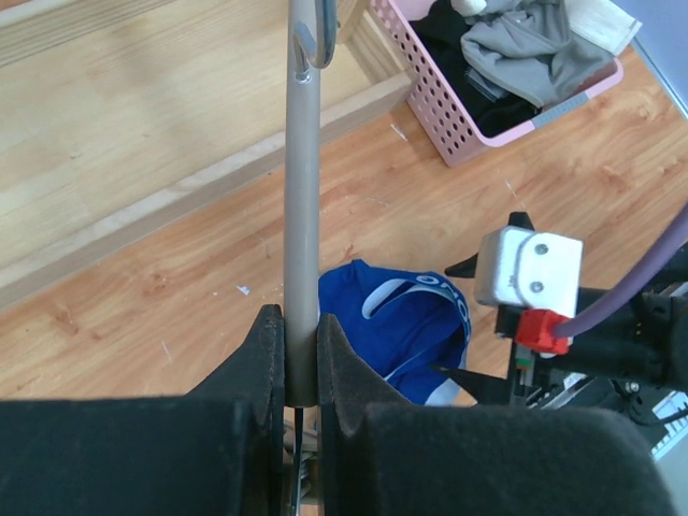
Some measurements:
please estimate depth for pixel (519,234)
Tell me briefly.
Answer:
Pixel (519,234) has a depth from the camera of 244 millimetres.
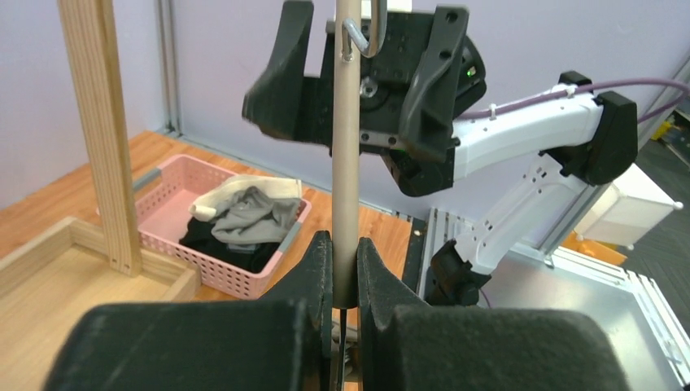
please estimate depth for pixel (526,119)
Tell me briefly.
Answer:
Pixel (526,119) has a depth from the camera of 381 millimetres.
